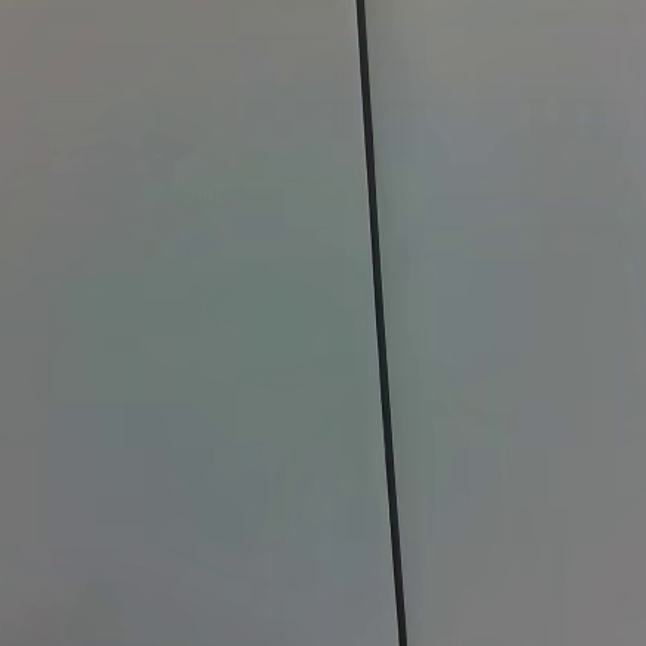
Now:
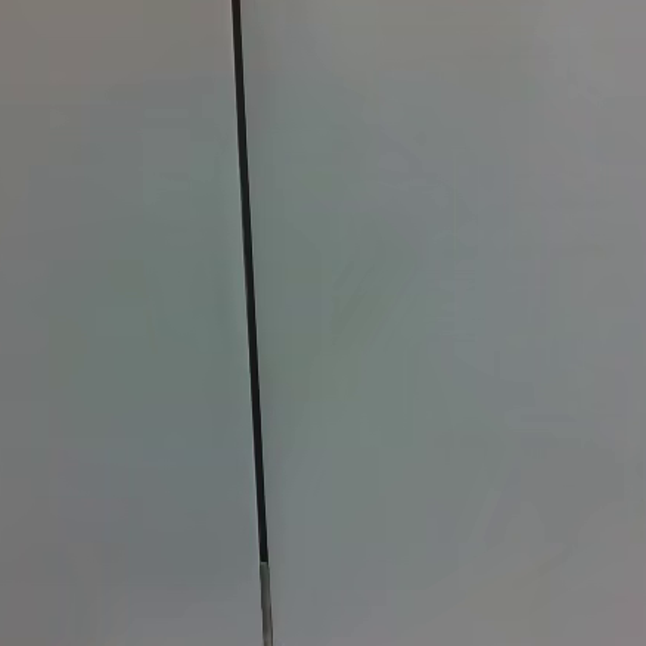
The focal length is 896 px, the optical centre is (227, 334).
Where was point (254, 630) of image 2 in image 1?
out of view
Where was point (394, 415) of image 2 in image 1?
[535, 568]
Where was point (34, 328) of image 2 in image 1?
[190, 479]
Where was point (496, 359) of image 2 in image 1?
[635, 515]
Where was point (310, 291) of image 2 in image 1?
[448, 447]
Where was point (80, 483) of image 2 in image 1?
[231, 627]
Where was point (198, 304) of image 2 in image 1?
[341, 458]
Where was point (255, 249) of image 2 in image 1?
[395, 408]
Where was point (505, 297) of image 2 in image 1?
[642, 455]
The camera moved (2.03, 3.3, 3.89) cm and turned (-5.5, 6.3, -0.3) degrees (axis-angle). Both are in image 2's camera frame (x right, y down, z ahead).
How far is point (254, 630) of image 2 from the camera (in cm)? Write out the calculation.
Same point in image 1: out of view, so can't triangulate
Estimated depth: about 43.3 cm
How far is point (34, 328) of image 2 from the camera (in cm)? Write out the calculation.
Same point in image 1: (190, 479)
Lens distortion: small
With the camera's turn undone = (190, 479) rotated by (5.5, -6.3, 0.3) degrees = (91, 392)
Parallax in y = 392 - 328 = 64 px
Pixels from centre = 392 - 334 = 58 px
Depth = (focal length * move down - pixels from centre * move ahead) / parallax = (896 * 3.3 - 58 * 3.89) / 64 = (2956.8 - 225.62) / 64 = 2731.18 / 64 = 42.7 cm
